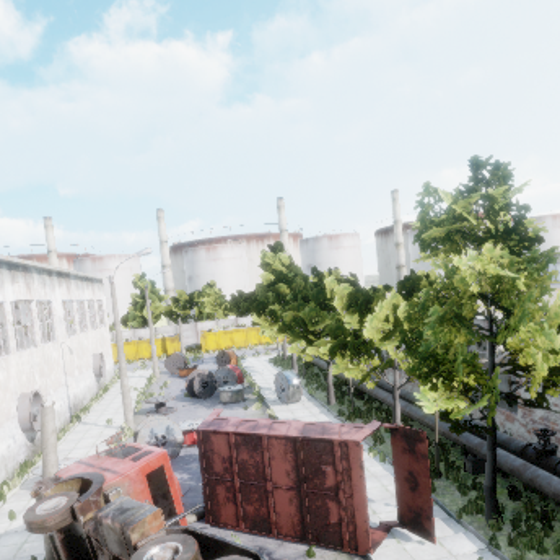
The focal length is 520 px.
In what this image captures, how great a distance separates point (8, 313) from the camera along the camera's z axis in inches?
978

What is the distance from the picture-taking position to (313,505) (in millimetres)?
13799

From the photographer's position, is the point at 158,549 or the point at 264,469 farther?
the point at 264,469

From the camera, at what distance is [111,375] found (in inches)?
1950

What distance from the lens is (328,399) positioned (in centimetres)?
3087

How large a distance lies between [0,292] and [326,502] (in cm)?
1861

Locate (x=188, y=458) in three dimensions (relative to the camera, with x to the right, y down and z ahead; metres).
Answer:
(-4.22, 8.22, 22.94)

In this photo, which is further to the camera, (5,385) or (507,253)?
(5,385)

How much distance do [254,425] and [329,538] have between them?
3882 millimetres

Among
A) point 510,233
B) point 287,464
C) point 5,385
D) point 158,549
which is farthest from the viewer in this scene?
point 5,385

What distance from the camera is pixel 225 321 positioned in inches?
2931

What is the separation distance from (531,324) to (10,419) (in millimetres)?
21729

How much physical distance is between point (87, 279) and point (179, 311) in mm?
32813

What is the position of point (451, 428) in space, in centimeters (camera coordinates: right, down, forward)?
(439, 389, 1315)

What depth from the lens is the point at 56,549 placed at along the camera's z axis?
41.9 feet

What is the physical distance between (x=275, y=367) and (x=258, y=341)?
64.4ft

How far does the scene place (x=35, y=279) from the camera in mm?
29672

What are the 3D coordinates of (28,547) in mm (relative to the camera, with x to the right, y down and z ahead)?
(-7876, 8419, 15340)

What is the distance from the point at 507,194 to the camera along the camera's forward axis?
13.8m

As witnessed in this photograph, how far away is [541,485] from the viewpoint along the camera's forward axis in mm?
14129

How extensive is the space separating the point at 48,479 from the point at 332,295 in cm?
1943

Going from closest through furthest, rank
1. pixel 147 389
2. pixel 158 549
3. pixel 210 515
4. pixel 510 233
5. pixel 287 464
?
pixel 158 549 < pixel 510 233 < pixel 287 464 < pixel 210 515 < pixel 147 389
